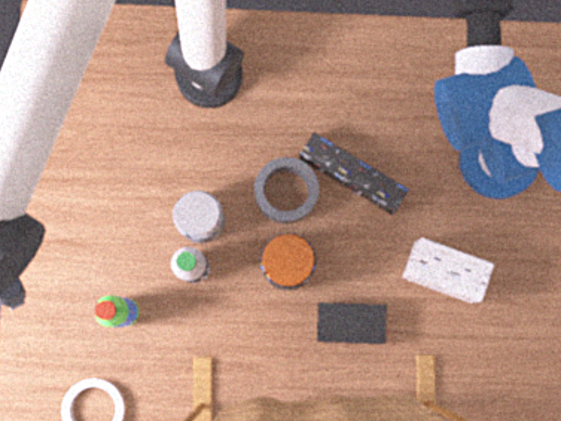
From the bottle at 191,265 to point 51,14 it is 58 cm.
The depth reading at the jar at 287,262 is 127 cm.
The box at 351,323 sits 133 cm from the camera.
